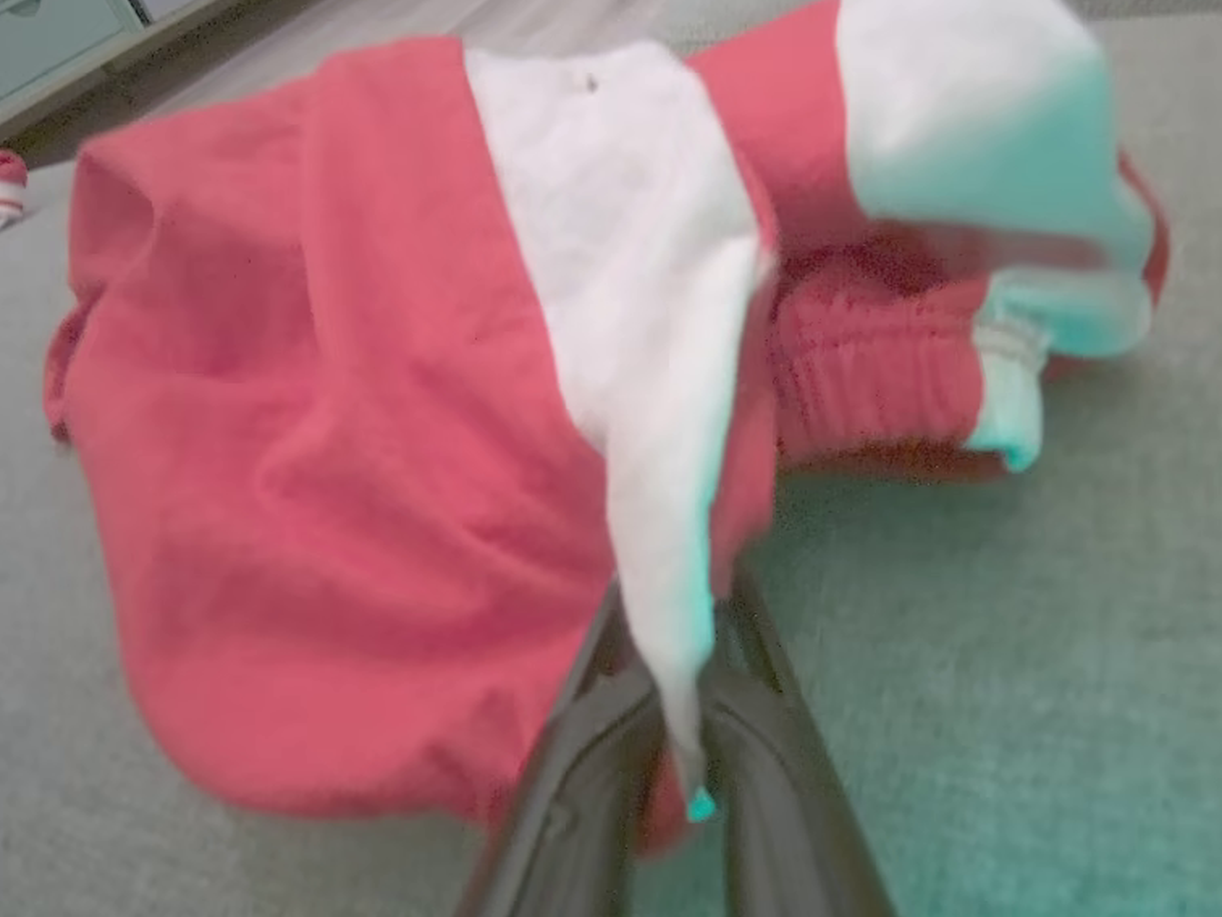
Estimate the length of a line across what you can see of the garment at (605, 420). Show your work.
True span ~ 15.7 cm
Opposite edges: (100, 532), (1150, 301)
Apparent span = sqrt((1150 - 100)**2 + (532 - 301)**2) = 1075 px
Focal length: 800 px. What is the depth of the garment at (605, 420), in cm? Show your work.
Depth = focal length * true span / apparent span = 800 * 15.7 / 1075 = 11.7 cm
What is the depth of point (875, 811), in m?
0.101
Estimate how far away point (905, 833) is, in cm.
9.9
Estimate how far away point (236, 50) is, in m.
2.243
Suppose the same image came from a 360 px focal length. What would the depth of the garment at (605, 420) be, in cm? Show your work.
Depth = focal length * true span / apparent span = 360 * 15.7 / 1075 = 5.3 cm
